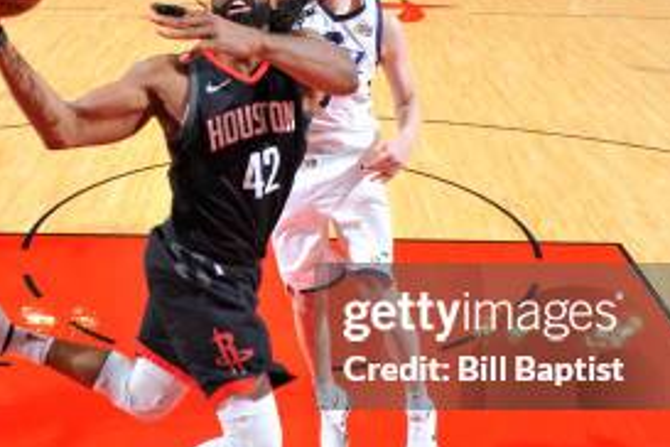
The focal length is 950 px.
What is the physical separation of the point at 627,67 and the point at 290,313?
22.7ft

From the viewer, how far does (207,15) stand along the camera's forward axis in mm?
2626

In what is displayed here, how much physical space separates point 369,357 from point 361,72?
154 cm

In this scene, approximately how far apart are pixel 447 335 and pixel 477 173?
97.1 inches

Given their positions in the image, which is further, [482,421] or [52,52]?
[52,52]

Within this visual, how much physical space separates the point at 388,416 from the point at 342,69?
201 centimetres

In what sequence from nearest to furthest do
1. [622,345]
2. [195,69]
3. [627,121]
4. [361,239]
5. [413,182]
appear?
[195,69] < [361,239] < [622,345] < [413,182] < [627,121]

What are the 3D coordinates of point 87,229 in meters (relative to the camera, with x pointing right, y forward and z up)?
(-1.64, 6.17, -0.04)

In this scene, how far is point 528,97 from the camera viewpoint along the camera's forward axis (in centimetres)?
971

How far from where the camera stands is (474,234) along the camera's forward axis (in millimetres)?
6399

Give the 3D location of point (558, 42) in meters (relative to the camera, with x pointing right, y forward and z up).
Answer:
(2.64, 11.98, 2.19)

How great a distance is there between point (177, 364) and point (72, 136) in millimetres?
936

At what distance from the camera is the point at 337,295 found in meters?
5.23

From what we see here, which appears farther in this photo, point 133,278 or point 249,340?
point 133,278

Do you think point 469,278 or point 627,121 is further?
point 627,121

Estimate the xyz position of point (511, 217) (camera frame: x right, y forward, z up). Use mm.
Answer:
(1161, 6709, 51)

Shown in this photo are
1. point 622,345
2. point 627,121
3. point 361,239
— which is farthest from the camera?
point 627,121

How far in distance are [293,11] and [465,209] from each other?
3654mm

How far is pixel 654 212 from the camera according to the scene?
7.03 m

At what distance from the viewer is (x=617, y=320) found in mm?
5520

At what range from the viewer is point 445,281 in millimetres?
5769

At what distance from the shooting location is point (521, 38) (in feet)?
39.8

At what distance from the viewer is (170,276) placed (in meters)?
3.13
